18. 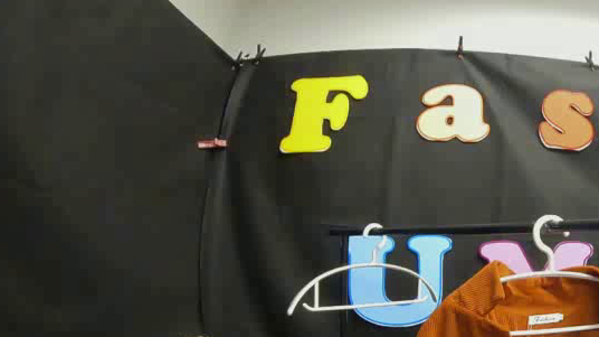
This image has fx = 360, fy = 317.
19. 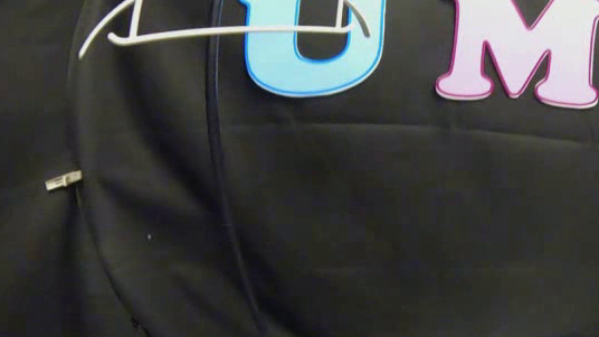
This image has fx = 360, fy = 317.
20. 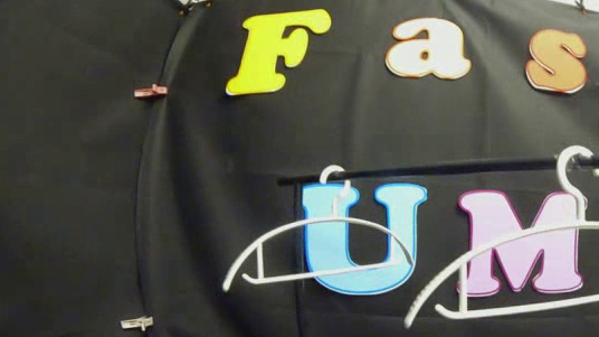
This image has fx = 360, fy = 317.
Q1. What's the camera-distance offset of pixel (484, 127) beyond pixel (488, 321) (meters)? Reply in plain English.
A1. Pixel (484, 127) sits deeper in the scene than pixel (488, 321), by 0.17 m.

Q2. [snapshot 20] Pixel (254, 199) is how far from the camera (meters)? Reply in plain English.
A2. Pixel (254, 199) is at a depth of 0.97 m.

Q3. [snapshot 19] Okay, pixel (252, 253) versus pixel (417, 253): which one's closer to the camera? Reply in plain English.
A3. Between pixel (252, 253) and pixel (417, 253), the one closer to the camera is pixel (417, 253).

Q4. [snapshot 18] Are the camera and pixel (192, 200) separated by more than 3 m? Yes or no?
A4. No.

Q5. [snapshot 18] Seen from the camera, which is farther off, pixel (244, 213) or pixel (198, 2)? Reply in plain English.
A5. Of pixel (244, 213) and pixel (198, 2), the more remote from the camera is pixel (198, 2).

